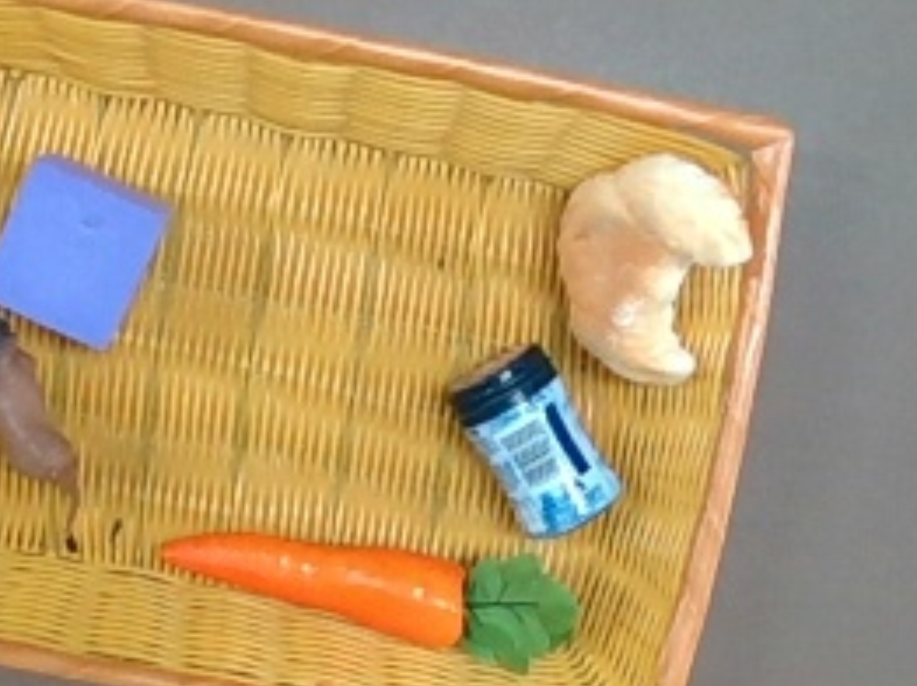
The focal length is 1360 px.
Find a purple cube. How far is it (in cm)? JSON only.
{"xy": [78, 236], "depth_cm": 55.5}
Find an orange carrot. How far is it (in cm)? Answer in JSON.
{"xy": [390, 589], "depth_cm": 61.6}
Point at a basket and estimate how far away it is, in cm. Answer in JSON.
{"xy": [369, 187], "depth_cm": 60.5}
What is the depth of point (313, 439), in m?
0.630
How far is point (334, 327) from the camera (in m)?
0.620
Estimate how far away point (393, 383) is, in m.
0.624
